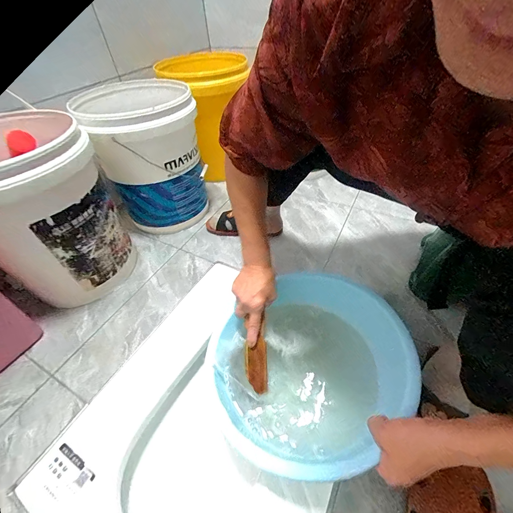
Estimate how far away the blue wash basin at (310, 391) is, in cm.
44.9
